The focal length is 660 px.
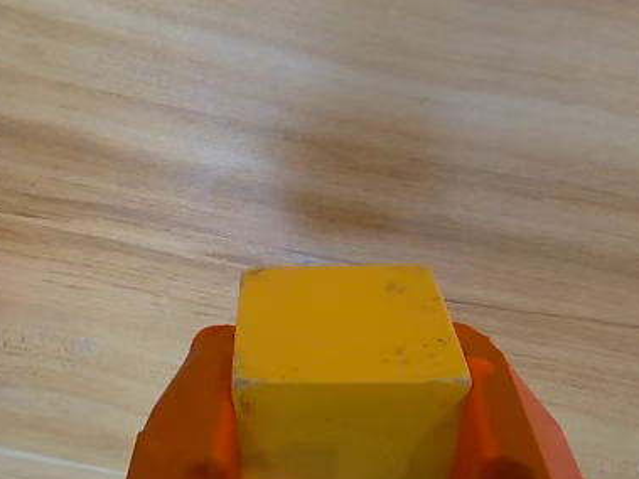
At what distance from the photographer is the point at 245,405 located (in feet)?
0.386

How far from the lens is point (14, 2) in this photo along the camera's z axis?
19.0 centimetres

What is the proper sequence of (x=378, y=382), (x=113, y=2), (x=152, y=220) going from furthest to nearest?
(x=152, y=220) > (x=113, y=2) > (x=378, y=382)

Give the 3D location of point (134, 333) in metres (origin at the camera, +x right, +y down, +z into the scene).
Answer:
(-0.063, 0.032, 0.223)

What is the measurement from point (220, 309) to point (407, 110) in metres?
0.087

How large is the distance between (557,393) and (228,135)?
140 mm

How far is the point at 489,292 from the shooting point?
214 millimetres

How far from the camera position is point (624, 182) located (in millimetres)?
200

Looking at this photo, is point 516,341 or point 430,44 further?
point 516,341

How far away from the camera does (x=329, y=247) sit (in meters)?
0.211

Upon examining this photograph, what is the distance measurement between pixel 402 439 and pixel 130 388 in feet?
0.453

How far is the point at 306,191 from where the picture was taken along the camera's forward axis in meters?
0.205

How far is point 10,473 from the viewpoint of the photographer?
0.246 metres

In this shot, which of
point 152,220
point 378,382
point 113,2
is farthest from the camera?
point 152,220

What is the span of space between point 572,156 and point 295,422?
126 mm

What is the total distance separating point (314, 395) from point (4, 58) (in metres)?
0.144

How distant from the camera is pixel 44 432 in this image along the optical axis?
23.9cm

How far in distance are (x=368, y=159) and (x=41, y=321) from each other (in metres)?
0.123

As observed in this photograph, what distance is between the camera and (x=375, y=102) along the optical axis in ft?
0.640

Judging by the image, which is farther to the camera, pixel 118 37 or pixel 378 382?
pixel 118 37

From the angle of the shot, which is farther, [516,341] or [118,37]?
[516,341]

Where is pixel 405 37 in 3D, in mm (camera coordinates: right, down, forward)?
(24, -55, 189)

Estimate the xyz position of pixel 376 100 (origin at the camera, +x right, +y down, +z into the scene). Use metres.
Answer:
(0.016, -0.039, 0.195)
